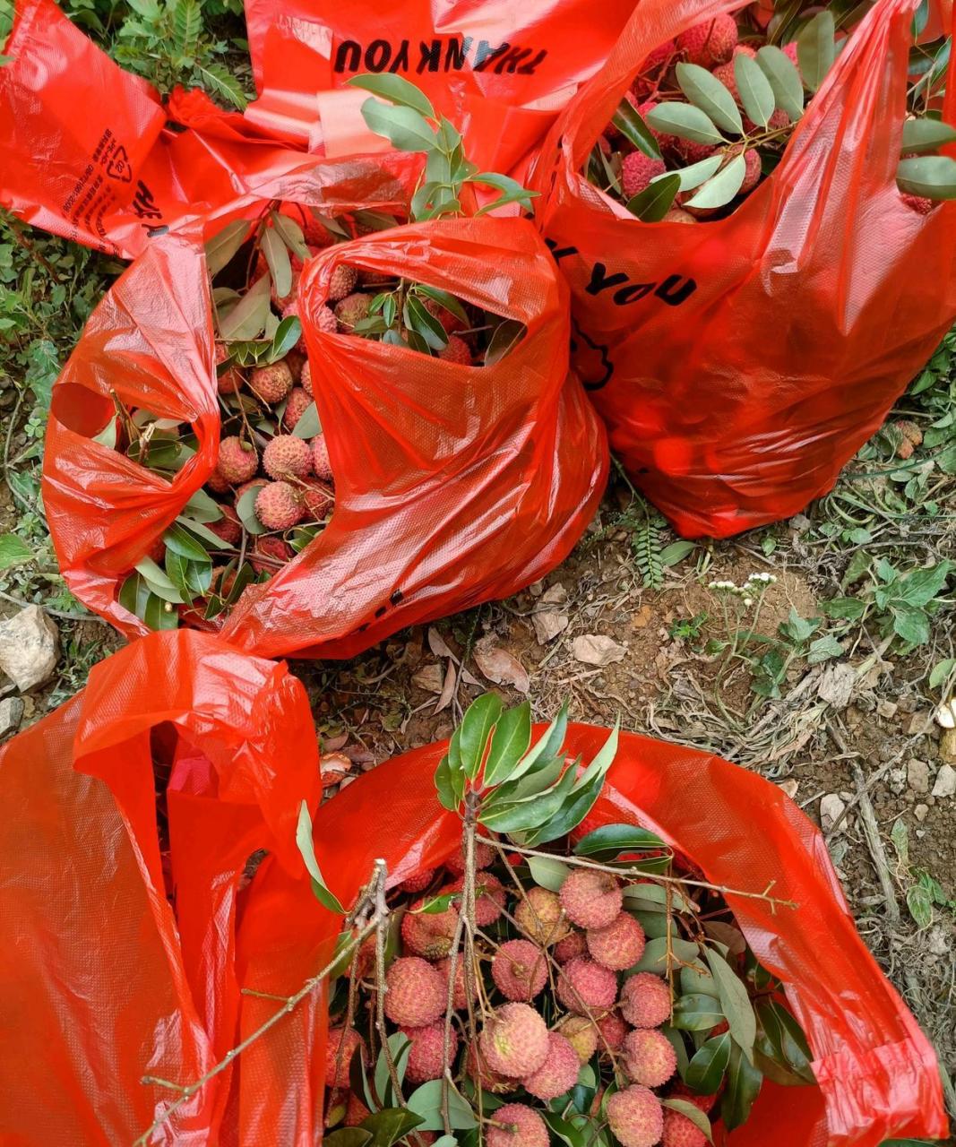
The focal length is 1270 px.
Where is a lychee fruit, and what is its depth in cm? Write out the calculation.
Pixel: (414, 992)
Endpoints: (407, 955), (419, 1027)
Span in pixels = √((419 − 407)² + (1027 − 955)²) = 73 px
True span ≈ 3.6 cm
Distance = focal length × true span / span in pixels = 1270 × 3.6 / 73 = 62.6 cm
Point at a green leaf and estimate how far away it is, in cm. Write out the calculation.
Pixel: (313, 861)
Endpoints: (299, 806), (331, 910)
Span in pixels = √((331 − 299)² + (910 − 806)²) = 109 px
True span ≈ 5.2 cm
Distance = focal length × true span / span in pixels = 1270 × 5.2 / 109 = 60.6 cm
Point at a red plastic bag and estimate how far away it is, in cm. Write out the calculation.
Pixel: (383, 422)
Endpoints: (44, 454), (598, 426)
Span in pixels = √((598 − 44)² + (454 − 426)²) = 555 px
True span ≈ 30.8 cm
Distance = focal length × true span / span in pixels = 1270 × 30.8 / 555 = 70.5 cm
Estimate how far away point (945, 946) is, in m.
0.80
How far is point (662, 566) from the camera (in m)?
0.86
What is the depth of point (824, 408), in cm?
74.7
